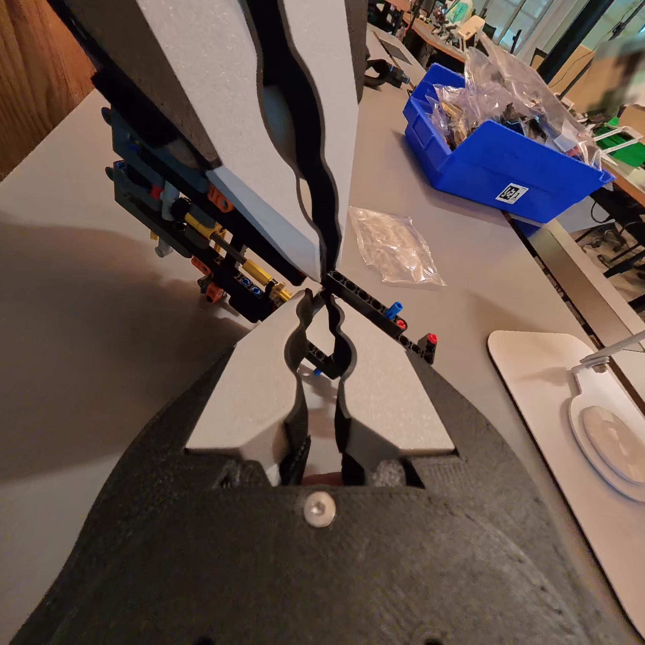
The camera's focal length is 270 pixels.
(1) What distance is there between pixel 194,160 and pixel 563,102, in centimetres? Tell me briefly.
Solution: The vector from pixel 194,160 to pixel 563,102 has a length of 266.3 cm.
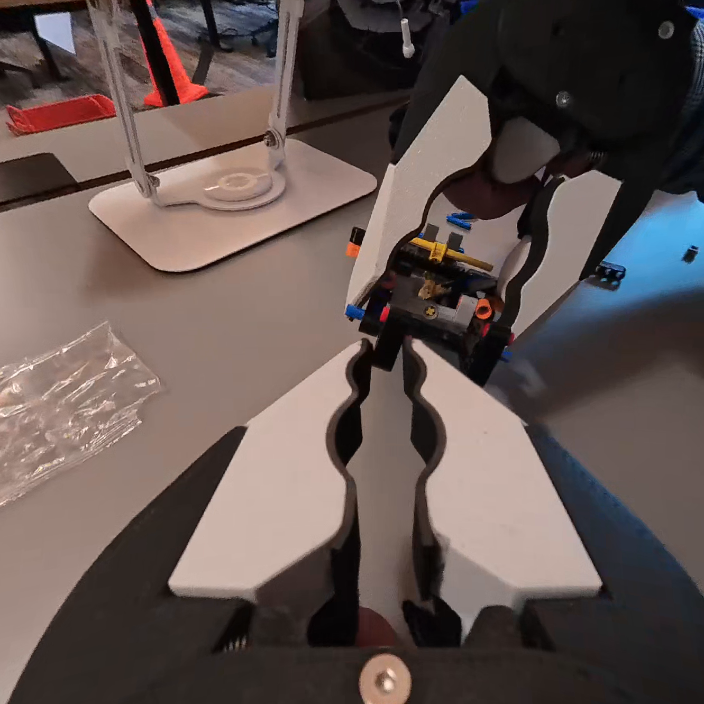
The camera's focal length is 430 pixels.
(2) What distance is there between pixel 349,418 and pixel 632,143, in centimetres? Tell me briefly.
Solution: The vector from pixel 349,418 to pixel 632,143 has a length of 16.4 cm.
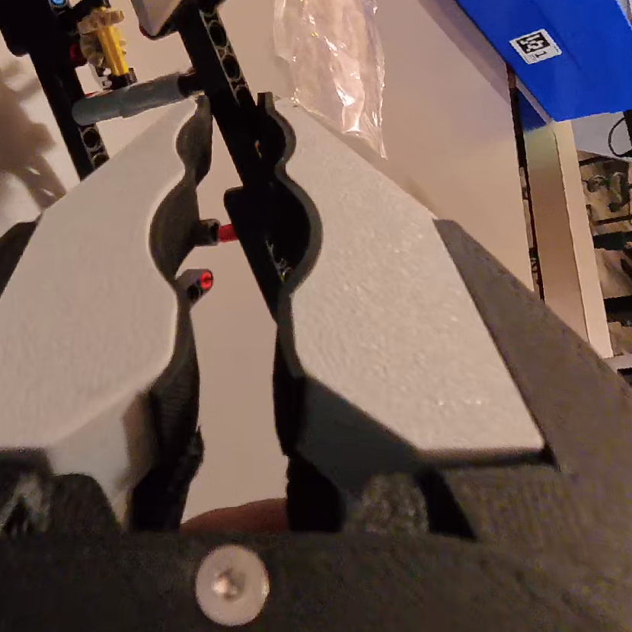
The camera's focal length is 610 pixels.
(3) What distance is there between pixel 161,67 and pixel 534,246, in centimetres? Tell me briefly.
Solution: The vector from pixel 161,67 to pixel 534,246 has a length of 39.2 cm.
